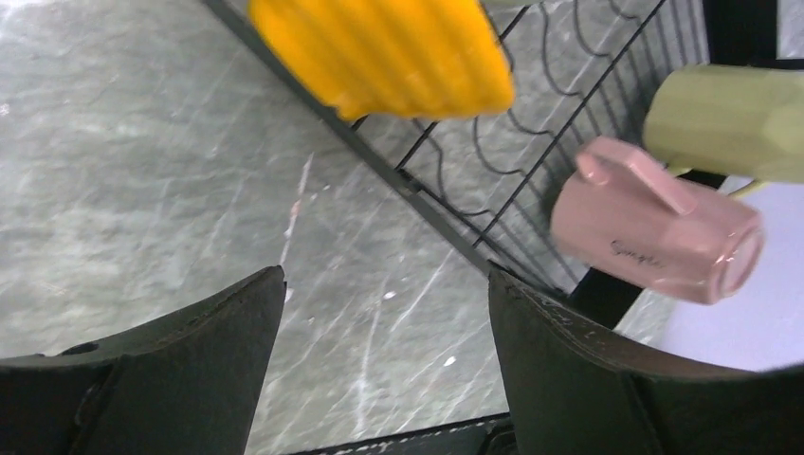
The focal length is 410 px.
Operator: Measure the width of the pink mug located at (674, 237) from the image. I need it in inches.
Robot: Looks like 3.0 inches.
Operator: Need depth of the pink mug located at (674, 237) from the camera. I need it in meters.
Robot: It's 0.252 meters away.
